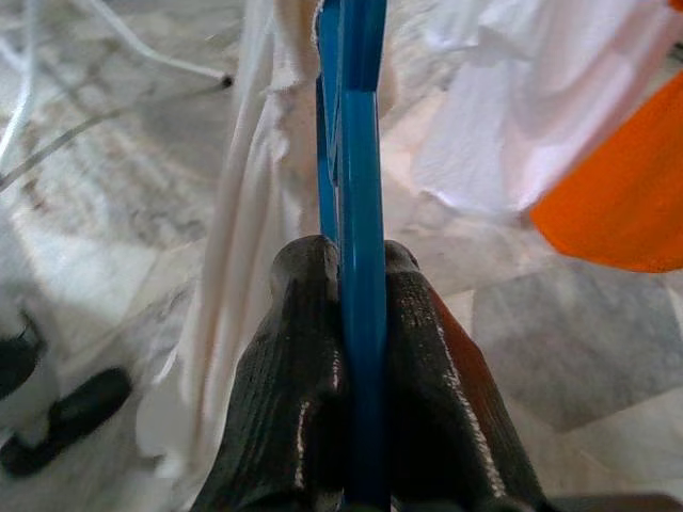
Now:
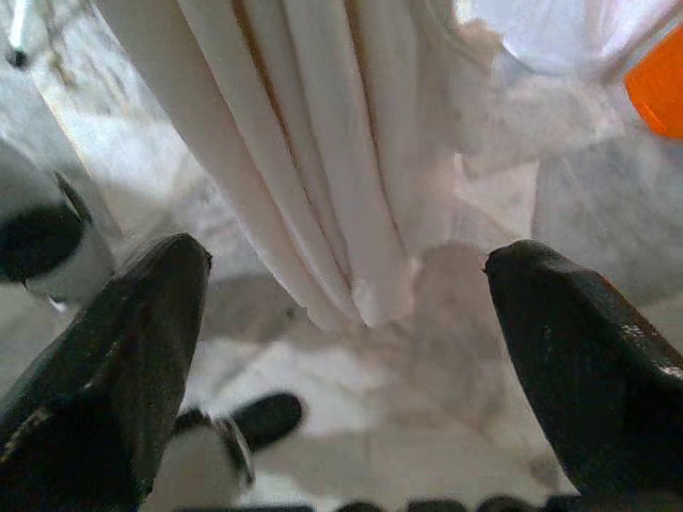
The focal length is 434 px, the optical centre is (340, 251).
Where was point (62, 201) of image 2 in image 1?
[30, 331]
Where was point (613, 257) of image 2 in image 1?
[543, 378]
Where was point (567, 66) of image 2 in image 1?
[491, 213]
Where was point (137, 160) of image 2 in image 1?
[96, 280]
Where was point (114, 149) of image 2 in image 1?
[74, 269]
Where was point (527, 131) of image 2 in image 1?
[462, 263]
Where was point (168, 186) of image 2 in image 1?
[123, 306]
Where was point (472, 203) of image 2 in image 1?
hidden
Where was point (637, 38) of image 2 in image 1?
[543, 193]
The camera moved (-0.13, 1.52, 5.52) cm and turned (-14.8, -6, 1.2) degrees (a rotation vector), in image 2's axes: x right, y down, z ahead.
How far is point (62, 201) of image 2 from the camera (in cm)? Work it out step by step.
Same point in image 1: (30, 331)
Lens distortion: small
Corrected for the turn = (30, 331) rotated by (14.8, 6, -1.2) degrees = (98, 222)
Disparity in x = 98 - 62 = 36 px
Pixels from centre = 98 - 340 = -242 px
Depth = (focal length * move right - pixels from centre * move ahead) / disparity = (434 * (-0.13) - (-242) * 5.52) / 36 = (-56.42 - (-1335.84)) / 36 = 1279.42 / 36 = 35.5 cm
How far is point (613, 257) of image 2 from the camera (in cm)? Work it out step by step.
Same point in image 1: (543, 378)
Lens distortion: small
Corrected for the turn = (543, 378) rotated by (14.8, 6, -1.2) degrees = (593, 261)
Disparity in x = 593 - 613 = -20 px
Pixels from centre = 593 - 340 = 253 px
Depth = (focal length * move right - pixels from centre * move ahead) / disparity = (434 * (-0.13) - 253 * 5.52) / (-20) = (-56.42 - 1396.56) / (-20) = -1452.98 / (-20) = 72.6 cm
